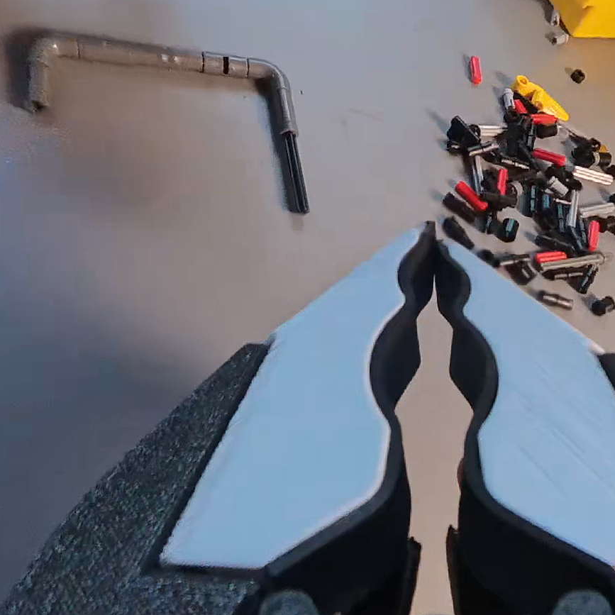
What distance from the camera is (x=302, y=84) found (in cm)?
24.5

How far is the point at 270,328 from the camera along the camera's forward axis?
0.196m

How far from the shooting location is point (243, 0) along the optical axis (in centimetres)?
25.9

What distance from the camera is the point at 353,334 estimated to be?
0.326 ft

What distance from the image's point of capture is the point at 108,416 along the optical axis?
0.575ft

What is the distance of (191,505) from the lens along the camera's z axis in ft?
0.248

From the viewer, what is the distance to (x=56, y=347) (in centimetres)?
18.1

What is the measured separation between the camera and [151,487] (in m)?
0.079
